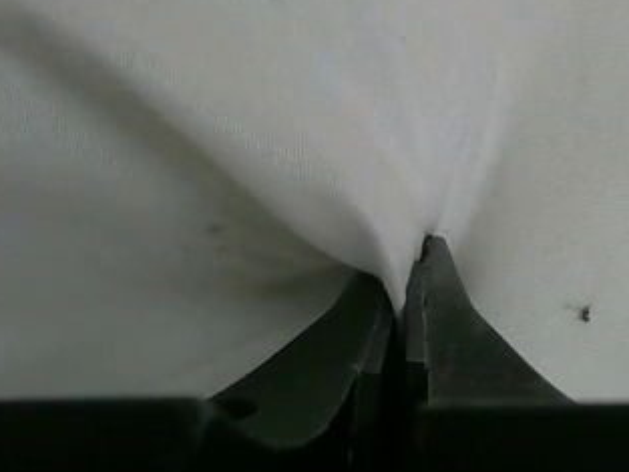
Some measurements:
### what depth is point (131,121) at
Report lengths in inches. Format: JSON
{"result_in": 6.7}

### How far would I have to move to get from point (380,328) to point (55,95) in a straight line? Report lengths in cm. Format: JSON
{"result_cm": 10.1}

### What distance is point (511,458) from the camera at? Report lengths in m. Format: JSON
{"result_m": 0.032}

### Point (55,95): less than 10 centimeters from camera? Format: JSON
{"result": false}

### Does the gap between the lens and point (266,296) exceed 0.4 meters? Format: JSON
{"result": false}

